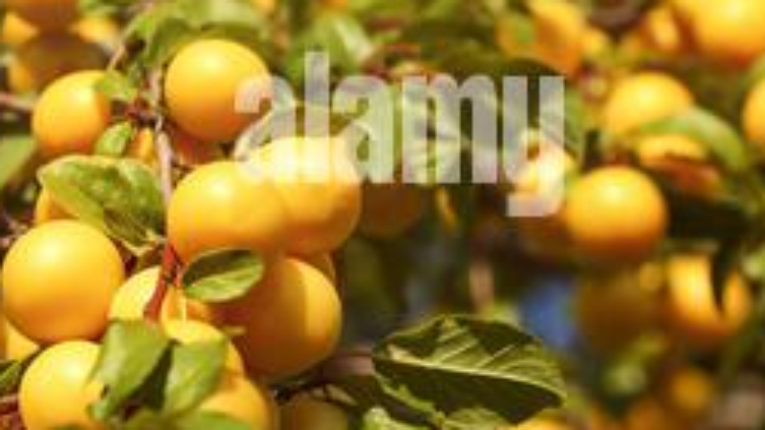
Q1. 0.6 inches wide hole, the ripe mirabelle plum at (59, 282) pass or not
Yes or no?
A1. no

Q2. Any idea how far the ripe mirabelle plum at (59, 282) is from the green leaf at (467, 373)? Roughly is fine.
A2. My estimate is 4 inches.

Q3. In this image, is the green leaf at (467, 373) narrower than 0.4 inches? Yes or no?
A3. no

Q4. How far back from the lens is the green leaf at (467, 373)? Roughly is fine.
A4. Roughly 21 inches.

